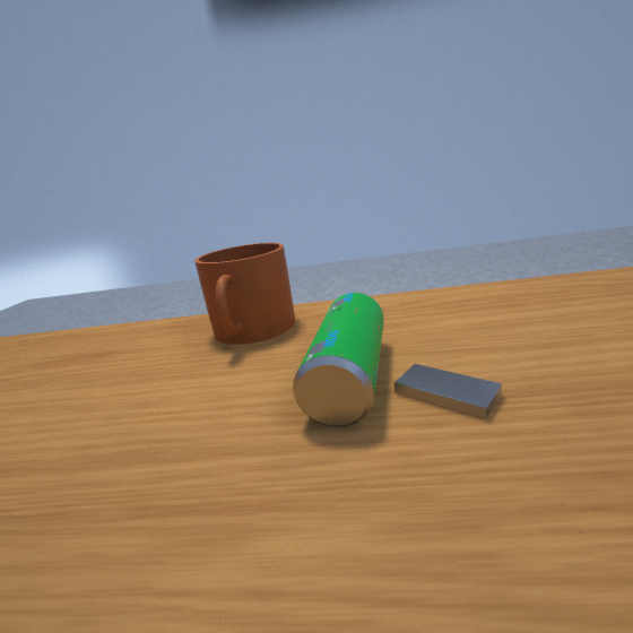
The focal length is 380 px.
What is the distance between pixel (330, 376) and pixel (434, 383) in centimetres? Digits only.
8.2

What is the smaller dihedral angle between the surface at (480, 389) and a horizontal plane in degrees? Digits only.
0

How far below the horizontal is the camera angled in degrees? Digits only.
20

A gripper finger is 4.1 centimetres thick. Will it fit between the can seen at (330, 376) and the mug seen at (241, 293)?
Yes.

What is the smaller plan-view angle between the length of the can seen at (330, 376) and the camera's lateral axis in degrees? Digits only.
78

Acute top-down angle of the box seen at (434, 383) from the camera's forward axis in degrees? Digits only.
46

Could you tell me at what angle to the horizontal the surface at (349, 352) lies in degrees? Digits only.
28

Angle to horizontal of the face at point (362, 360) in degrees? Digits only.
49

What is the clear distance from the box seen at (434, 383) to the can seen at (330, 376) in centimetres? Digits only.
1.4

